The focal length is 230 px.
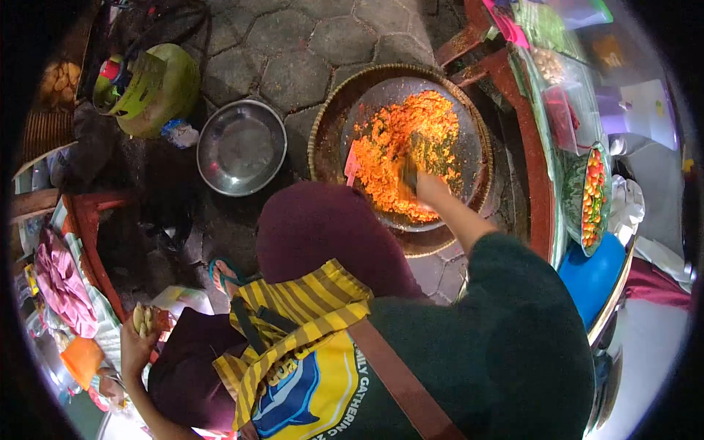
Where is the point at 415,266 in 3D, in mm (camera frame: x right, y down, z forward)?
(203, 148, 697)

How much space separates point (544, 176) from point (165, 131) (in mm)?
923

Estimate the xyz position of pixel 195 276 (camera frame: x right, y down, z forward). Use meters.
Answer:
(-0.514, 0.184, 0.591)

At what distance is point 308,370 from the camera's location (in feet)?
0.619

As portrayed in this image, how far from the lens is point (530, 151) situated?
39.8 centimetres

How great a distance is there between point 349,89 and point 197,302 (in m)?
0.726

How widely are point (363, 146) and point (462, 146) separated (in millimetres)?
294

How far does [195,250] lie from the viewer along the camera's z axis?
1.886ft

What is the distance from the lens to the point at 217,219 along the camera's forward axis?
22.06 inches

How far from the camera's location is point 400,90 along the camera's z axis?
503mm

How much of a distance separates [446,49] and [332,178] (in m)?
0.547

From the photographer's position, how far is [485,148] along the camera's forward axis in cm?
64.2

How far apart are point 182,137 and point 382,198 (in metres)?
0.567

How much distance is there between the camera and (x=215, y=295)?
0.600 meters

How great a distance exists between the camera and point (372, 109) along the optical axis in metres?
0.507

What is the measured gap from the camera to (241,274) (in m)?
0.581

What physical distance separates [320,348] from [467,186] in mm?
580

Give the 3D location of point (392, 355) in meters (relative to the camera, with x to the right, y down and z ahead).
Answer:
(0.035, 0.119, 0.170)
